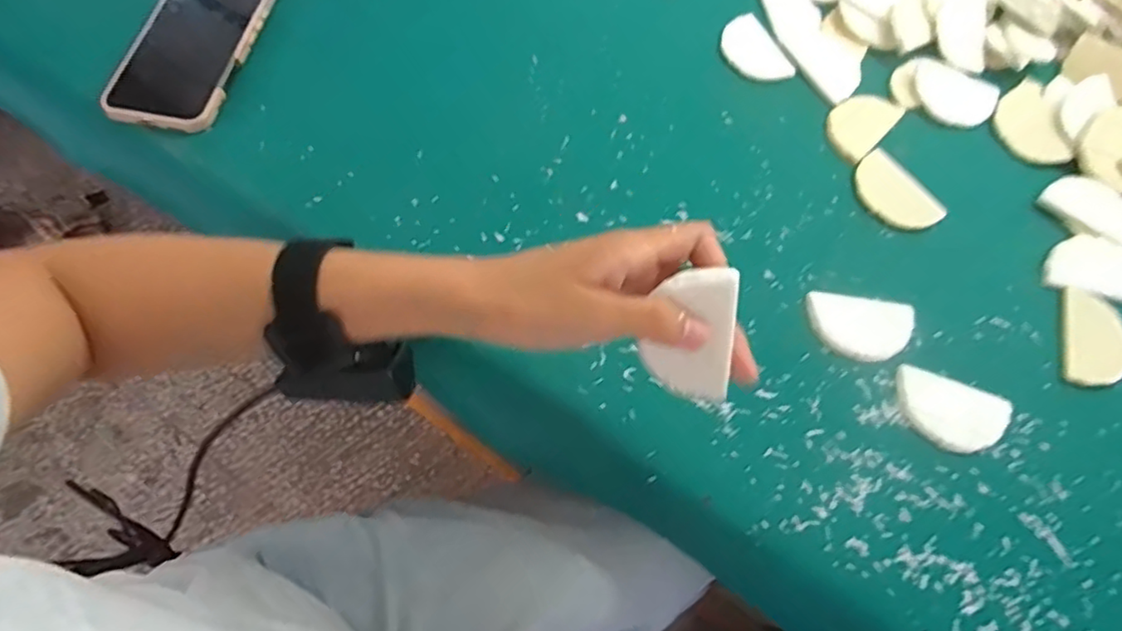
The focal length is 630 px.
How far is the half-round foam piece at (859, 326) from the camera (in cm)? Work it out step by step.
Opposite edges: (806, 313), (914, 328)
Actual size ≈ 7.3 cm
Apparent size = √((914 − 806)² + (328 − 313)²) = 109 px
Depth = focal length × actual size / apparent size = 630 × 7.3 / 109 = 42.2 cm
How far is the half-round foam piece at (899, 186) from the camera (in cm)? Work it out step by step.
Opposite edges: (858, 162), (928, 228)
Actual size ≈ 7.1 cm
Apparent size = √((928 − 858)² + (228 − 162)²) = 96 px
Depth = focal length × actual size / apparent size = 630 × 7.1 / 96 = 46.6 cm
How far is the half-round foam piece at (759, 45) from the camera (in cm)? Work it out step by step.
Opposite edges: (736, 16), (785, 79)
Actual size ≈ 6.5 cm
Apparent size = √((785 − 736)² + (79 − 16)²) = 80 px
Depth = focal length × actual size / apparent size = 630 × 6.5 / 80 = 51.2 cm
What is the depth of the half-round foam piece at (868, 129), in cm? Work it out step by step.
Opposite edges: (889, 101), (838, 154)
Actual size ≈ 5.8 cm
Apparent size = √((889 − 838)² + (154 − 101)²) = 74 px
Depth = focal length × actual size / apparent size = 630 × 5.8 / 74 = 49.4 cm
